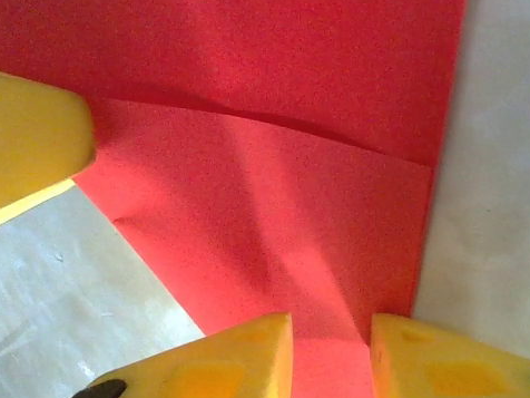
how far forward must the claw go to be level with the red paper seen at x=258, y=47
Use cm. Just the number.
2.0
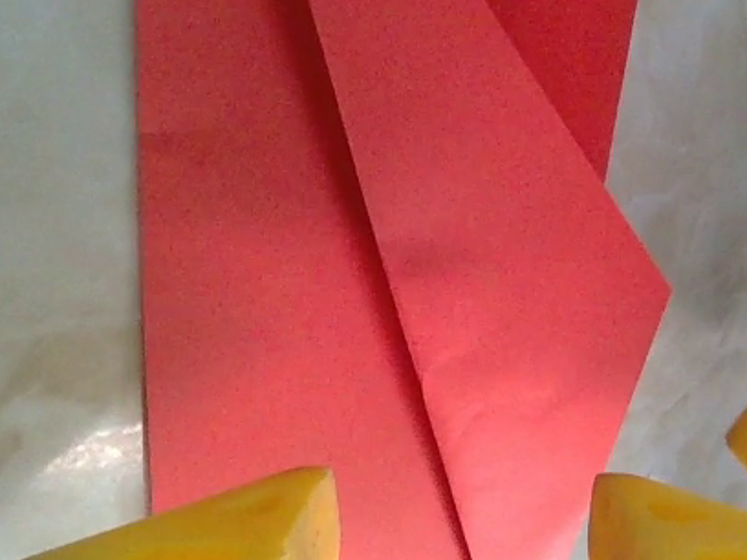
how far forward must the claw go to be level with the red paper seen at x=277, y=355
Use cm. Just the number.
2.5
